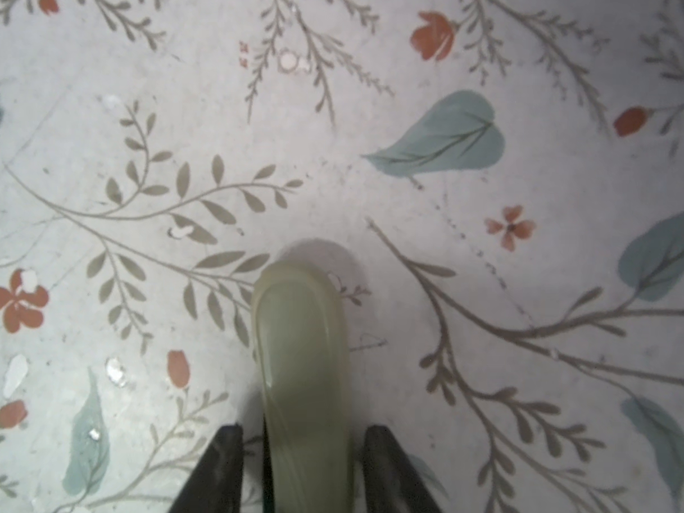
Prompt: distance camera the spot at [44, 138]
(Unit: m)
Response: approx. 0.095 m

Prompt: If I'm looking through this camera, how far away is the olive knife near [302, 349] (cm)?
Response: approx. 9.9 cm

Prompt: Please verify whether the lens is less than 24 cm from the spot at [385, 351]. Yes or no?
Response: yes

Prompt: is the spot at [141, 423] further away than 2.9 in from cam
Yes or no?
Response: yes

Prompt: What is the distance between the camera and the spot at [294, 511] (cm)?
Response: approx. 9.9 cm

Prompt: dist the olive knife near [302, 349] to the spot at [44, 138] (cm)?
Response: approx. 8.9 cm

